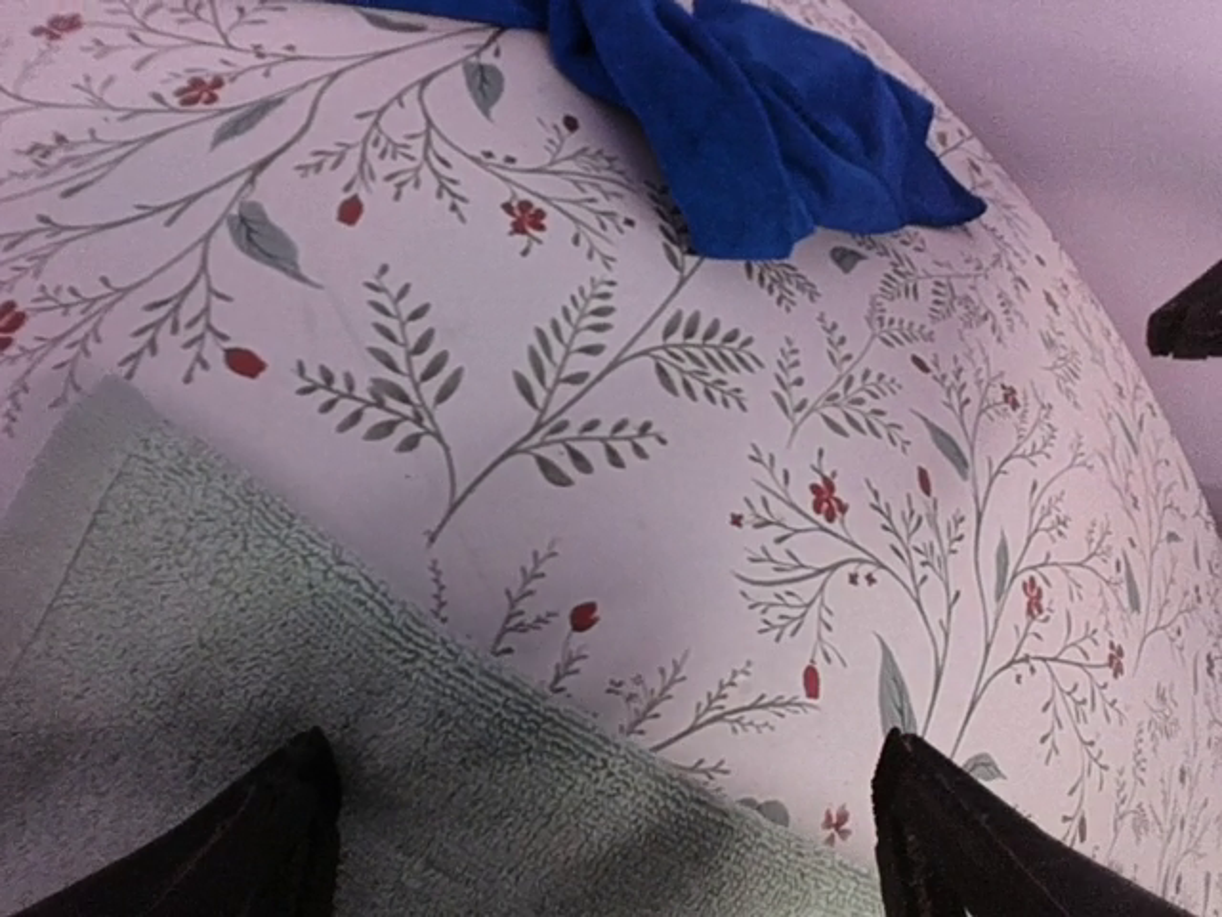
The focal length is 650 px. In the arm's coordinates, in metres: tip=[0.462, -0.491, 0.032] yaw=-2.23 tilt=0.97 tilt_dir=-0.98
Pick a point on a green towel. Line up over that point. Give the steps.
Green towel: pixel (184, 625)
Spot straight below the gripper: (564, 773)
Gap right in the picture ≈ -0.070 m
Gap up in the picture ≈ 0.020 m
Picture right, in the arm's axes = (cos(yaw), sin(yaw)) = (cos(-2.23), sin(-2.23)) = (-0.612, -0.790)
Picture up, in the arm's axes = (-sin(yaw), cos(yaw)) = (0.790, -0.612)
Move = gap right * picture right + gap up * picture up = -0.070 * (-0.612, -0.790) + 0.020 * (0.790, -0.612) = (0.059, 0.043) m
New position = tip + move = (0.462, -0.491) + (0.059, 0.043) = (0.521, -0.448) m
Distance to move = sqrt(0.059^2 + 0.043^2) = 0.073 m
Lined up already (within 0.02 m)? 0.073 >= 0.02, so no
